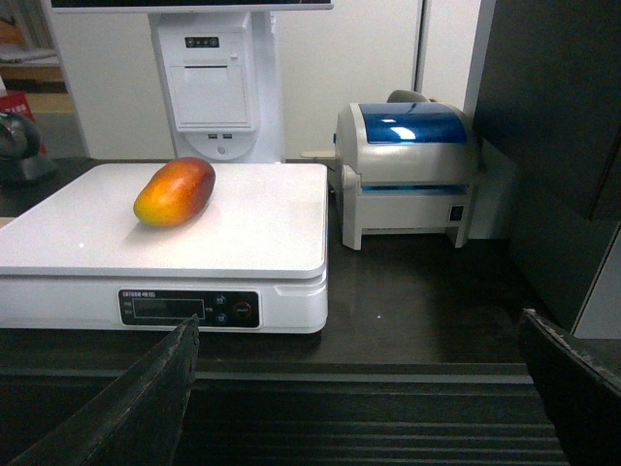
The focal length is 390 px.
Straight-line distance, gripper fingertips to the blue-topped label printer?
(A) 8.1 inches
(B) 16.2 inches
(C) 4.0 inches
B
Left or right: where is the mango relative to the jaws?
(A) left
(B) right
A
Is the scale to the gripper's left or to its right?
(A) right
(B) left
B
Tell me whether the jaws would still fall short of the mango once pushed 20 inches along their axis.
(A) Yes
(B) No
B
Measured only along the gripper's pointing direction, how far away from the fingertips is the scale?
(A) 8.6 inches
(B) 41.3 inches
(C) 14.5 inches
(D) 24.5 inches
A
